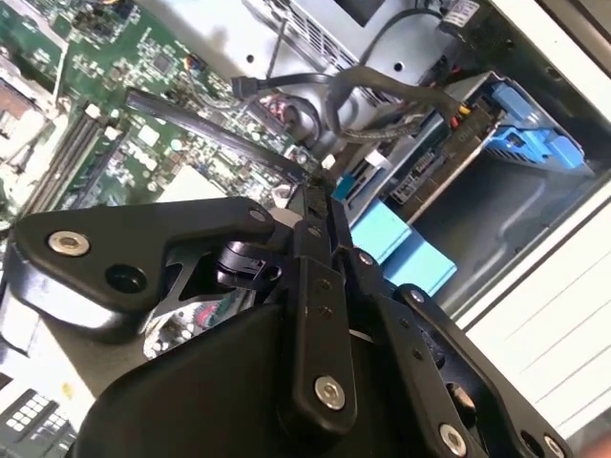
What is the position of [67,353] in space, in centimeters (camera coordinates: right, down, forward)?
(-3.9, 2.1, 6.2)

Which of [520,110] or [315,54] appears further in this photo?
[315,54]

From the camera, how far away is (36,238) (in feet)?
0.22

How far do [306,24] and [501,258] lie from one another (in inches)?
6.85

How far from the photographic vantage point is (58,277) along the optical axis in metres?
0.06

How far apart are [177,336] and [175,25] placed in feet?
0.86

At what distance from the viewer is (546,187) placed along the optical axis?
198mm

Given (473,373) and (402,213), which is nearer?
(473,373)

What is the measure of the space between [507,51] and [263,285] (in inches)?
5.85

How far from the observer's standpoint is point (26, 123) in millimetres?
303

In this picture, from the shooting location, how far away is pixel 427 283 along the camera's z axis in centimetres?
18.7

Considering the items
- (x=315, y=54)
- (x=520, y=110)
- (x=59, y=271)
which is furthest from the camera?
(x=315, y=54)

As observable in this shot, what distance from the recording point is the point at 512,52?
162 millimetres

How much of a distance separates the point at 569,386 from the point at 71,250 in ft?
1.51

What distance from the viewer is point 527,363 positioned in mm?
369

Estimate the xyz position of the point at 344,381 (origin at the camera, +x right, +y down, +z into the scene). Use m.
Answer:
(0.007, 0.027, 0.067)

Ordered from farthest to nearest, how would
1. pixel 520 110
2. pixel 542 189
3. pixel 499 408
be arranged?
pixel 542 189 → pixel 520 110 → pixel 499 408

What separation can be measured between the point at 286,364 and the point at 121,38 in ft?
1.01

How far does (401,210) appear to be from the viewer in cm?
18.2

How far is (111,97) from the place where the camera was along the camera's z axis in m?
0.30

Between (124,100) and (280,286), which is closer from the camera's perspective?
(280,286)

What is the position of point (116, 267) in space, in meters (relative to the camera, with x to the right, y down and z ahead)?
(-0.035, 0.008, 0.071)
